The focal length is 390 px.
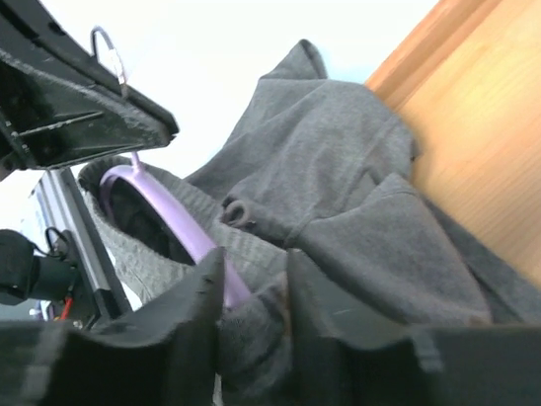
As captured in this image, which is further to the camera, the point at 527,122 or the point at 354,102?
the point at 354,102

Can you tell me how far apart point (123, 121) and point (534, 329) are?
0.205 meters

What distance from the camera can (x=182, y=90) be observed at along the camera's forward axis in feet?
1.939

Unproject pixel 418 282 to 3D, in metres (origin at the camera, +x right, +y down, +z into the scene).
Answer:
(0.100, 0.054, 0.262)

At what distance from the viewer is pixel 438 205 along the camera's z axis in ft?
1.033

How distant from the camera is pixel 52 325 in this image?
3.5 centimetres

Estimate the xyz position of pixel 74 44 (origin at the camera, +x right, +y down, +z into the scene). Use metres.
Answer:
(-0.107, -0.086, 0.207)

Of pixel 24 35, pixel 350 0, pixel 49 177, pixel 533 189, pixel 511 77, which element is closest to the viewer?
pixel 24 35

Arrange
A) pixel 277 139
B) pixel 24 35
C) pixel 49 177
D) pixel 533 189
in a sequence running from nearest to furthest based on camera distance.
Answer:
pixel 24 35
pixel 533 189
pixel 277 139
pixel 49 177

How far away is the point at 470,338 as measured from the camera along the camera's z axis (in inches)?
1.35

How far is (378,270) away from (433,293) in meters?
0.038

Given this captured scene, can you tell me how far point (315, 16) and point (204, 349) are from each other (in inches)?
18.63

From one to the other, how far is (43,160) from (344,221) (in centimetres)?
20.4

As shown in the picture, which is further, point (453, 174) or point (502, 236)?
point (453, 174)

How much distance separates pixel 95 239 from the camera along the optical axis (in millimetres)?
611

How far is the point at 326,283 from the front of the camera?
0.346 feet

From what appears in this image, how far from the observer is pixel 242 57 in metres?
0.531

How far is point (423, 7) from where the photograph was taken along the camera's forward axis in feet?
1.278

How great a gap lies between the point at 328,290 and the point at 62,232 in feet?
2.158

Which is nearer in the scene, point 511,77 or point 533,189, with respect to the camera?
point 533,189

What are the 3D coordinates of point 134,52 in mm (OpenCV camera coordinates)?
(-259, -286, 730)

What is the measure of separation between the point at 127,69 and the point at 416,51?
56.8 cm

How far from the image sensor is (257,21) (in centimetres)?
53.9
